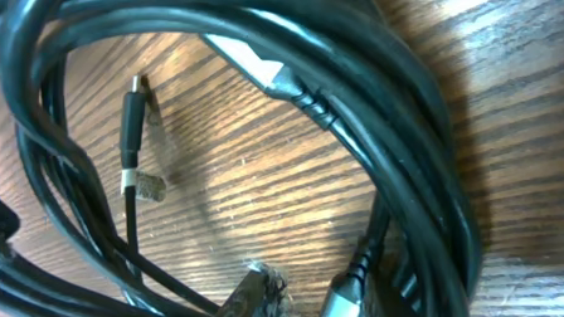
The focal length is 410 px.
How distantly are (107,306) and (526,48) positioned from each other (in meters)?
0.128

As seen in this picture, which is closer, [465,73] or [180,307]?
[465,73]

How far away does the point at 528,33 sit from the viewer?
0.073 m

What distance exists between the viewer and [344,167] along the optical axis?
112 millimetres

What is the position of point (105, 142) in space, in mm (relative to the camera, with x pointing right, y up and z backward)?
(-78, 7, -191)

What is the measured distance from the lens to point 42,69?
0.292 ft

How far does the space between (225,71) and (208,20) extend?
0.054 metres

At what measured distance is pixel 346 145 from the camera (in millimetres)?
85

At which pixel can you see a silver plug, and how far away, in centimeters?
[335, 300], 10.3 centimeters

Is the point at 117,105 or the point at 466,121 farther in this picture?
the point at 117,105

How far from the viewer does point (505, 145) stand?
0.083 meters

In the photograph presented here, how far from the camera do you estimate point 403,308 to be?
0.238 feet

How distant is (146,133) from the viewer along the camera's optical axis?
16.7 centimetres

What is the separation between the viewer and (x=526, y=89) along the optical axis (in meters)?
0.077

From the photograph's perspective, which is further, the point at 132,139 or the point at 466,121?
the point at 132,139

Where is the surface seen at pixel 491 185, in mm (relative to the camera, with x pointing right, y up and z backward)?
(47, -6, -88)

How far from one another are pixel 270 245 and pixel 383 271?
0.142 feet

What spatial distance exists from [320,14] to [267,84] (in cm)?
2.2
